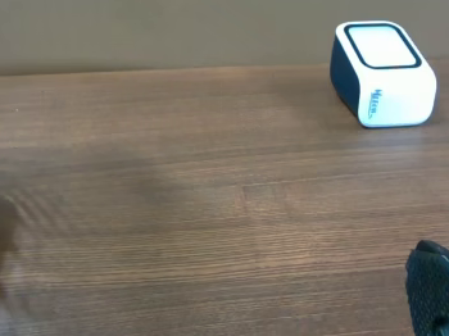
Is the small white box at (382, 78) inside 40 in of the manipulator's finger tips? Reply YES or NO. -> YES.
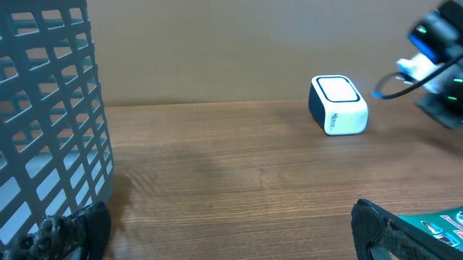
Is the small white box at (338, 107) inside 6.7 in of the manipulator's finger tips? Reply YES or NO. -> NO.
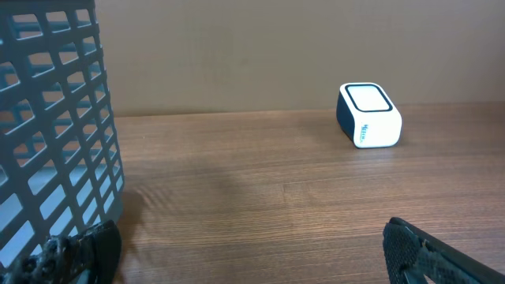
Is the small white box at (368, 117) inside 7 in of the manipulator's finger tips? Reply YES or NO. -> NO.
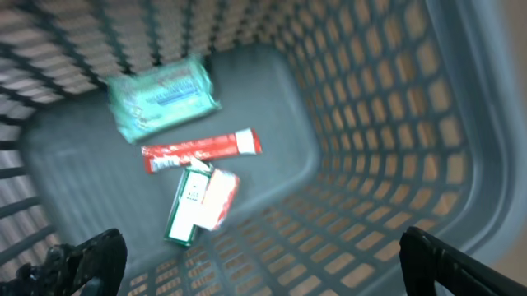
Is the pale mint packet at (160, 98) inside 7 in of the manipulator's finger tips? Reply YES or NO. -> NO.
